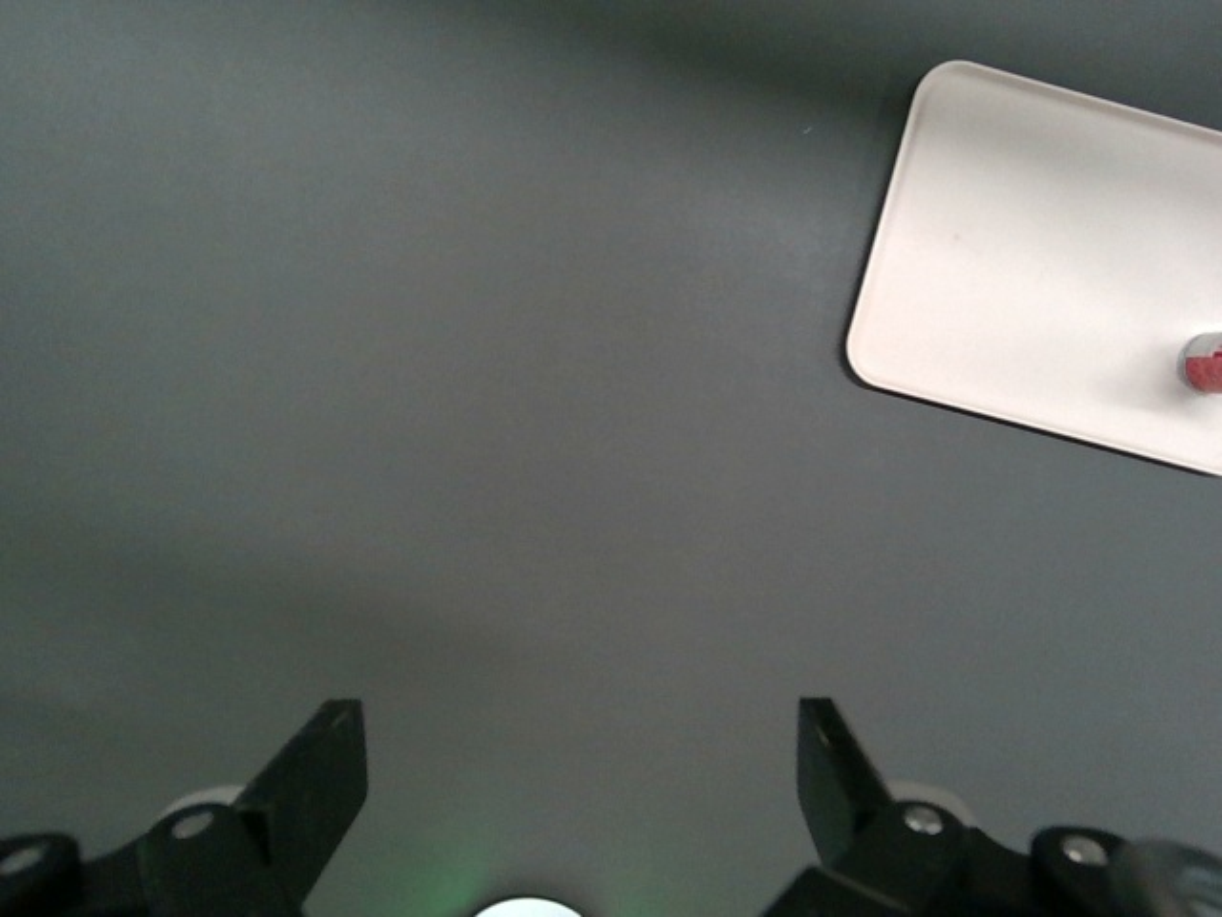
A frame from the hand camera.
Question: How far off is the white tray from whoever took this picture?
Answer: 0.598 metres

